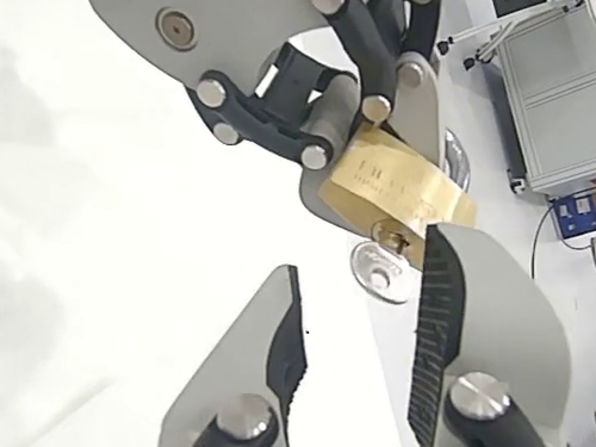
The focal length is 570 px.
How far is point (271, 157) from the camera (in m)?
0.494
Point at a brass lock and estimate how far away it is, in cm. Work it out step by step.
Pixel: (392, 180)
Edge pixels: (373, 239), (428, 160)
Span in pixels = √((428 − 373)² + (239 − 160)²) = 96 px
Real span ≈ 2.8 cm
Distance from the camera = focal length × real span / span in pixels = 570 × 2.8 / 96 = 16.6 cm
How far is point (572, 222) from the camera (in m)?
3.944
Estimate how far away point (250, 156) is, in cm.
47.6
